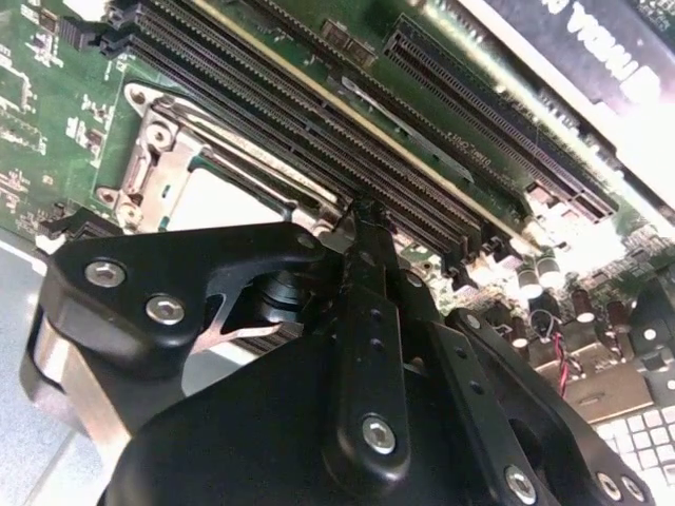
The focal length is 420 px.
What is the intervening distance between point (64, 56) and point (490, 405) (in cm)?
16.4

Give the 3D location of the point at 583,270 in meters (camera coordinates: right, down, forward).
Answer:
(0.096, 0.007, 0.161)

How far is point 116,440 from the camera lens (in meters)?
0.06

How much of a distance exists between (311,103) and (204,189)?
5.4 centimetres

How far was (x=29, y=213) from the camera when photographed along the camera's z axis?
7.75 inches

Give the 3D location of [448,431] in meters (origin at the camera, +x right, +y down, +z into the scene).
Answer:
(0.020, 0.033, 0.075)

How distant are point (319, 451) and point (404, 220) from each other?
4.13 inches

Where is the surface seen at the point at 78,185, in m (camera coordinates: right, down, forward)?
(-0.111, -0.028, 0.178)

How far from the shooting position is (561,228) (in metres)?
0.15

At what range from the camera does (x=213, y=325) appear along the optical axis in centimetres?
9.3

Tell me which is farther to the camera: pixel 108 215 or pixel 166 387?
pixel 108 215

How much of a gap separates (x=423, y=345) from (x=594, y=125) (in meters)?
0.06

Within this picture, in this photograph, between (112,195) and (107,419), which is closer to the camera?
(107,419)

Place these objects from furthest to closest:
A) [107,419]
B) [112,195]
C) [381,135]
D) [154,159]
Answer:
[112,195] > [154,159] > [381,135] > [107,419]

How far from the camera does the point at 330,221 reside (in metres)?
0.16

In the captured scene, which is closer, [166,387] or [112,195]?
[166,387]

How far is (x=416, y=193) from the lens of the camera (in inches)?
5.81

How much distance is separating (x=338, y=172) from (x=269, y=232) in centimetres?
4.9

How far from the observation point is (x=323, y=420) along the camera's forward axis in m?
0.07

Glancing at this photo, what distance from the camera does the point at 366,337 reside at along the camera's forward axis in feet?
0.27

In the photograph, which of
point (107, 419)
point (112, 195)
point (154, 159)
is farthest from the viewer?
point (112, 195)

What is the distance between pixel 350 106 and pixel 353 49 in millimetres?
17

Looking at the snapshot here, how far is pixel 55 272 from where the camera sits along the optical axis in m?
0.07
